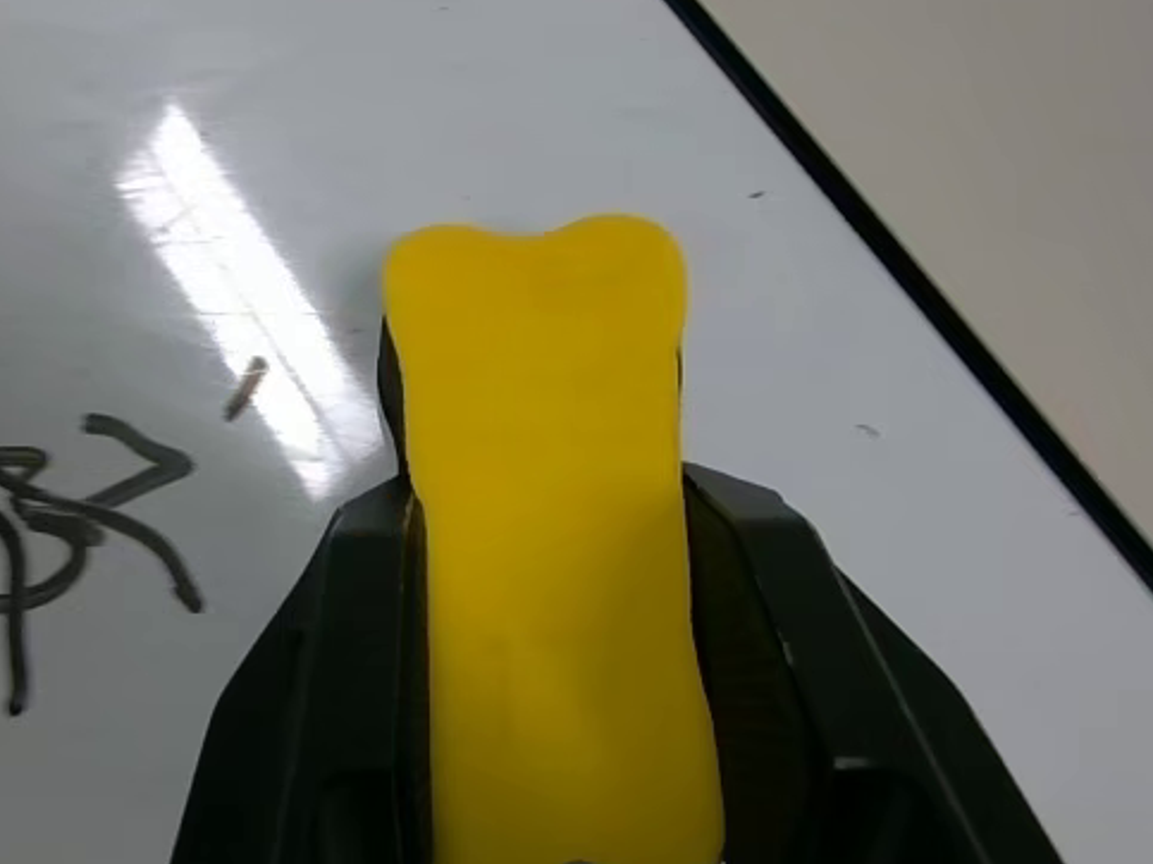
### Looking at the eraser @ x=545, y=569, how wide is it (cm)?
That'd be about 2.4 centimeters.

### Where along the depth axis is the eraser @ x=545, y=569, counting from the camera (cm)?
8.4 centimeters or so.

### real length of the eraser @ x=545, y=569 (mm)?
It measures roughly 58 millimeters.

